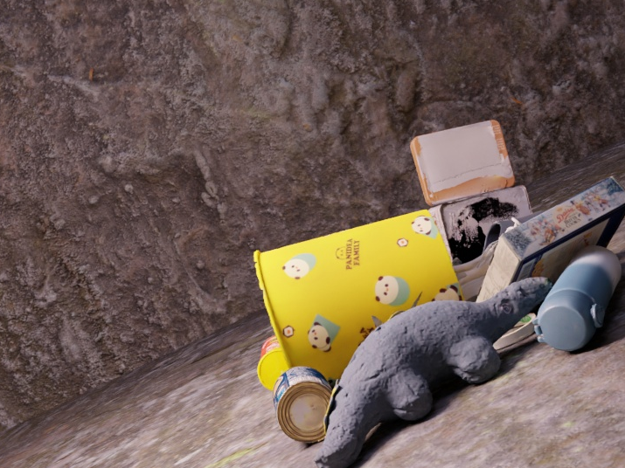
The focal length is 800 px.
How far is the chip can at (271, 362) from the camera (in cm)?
140.6
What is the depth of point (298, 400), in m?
0.940
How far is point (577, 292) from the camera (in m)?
0.866
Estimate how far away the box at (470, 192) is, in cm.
146.4
